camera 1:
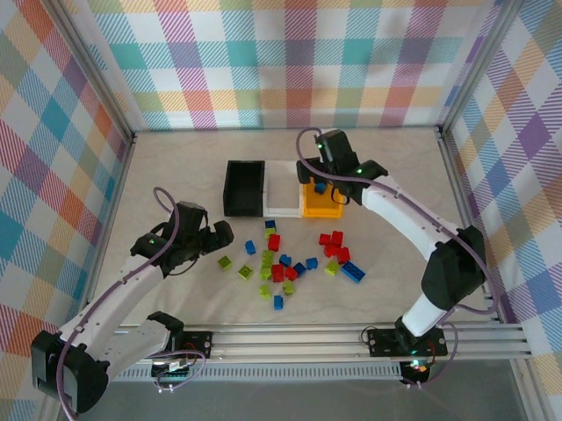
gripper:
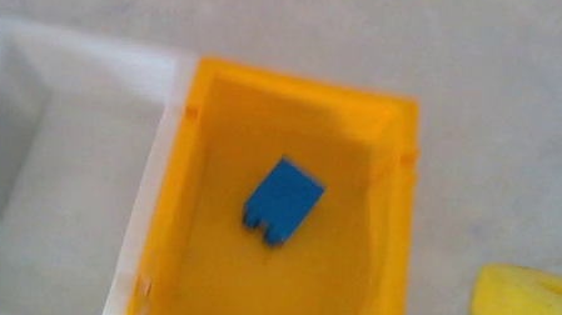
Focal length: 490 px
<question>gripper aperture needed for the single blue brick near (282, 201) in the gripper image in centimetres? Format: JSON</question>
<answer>{"answer_cm": 4.1}</answer>
